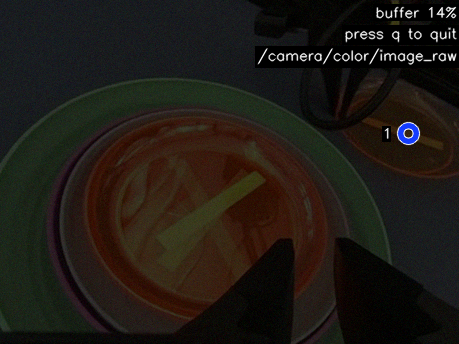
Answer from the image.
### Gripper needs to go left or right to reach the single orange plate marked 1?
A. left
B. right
B

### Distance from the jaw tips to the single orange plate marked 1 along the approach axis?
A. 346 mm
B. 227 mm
A

